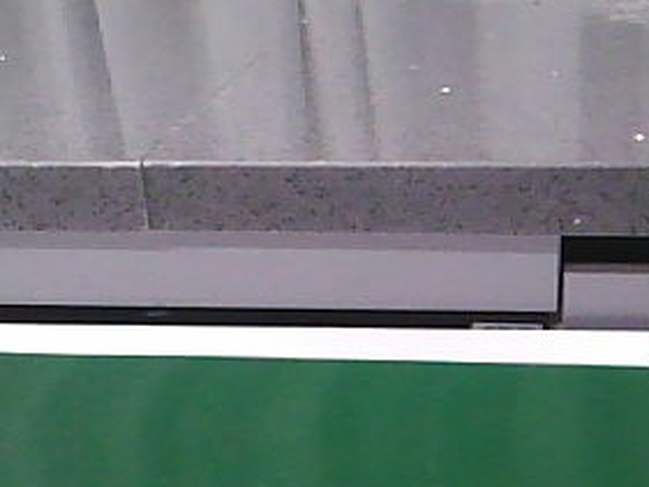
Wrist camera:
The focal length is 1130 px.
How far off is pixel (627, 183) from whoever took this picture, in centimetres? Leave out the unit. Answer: 57.6
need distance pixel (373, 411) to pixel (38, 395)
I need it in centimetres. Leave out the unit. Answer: 12.7
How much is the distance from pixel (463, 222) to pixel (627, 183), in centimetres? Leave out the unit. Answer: 8.7
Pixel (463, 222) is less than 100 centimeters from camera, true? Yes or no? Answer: yes
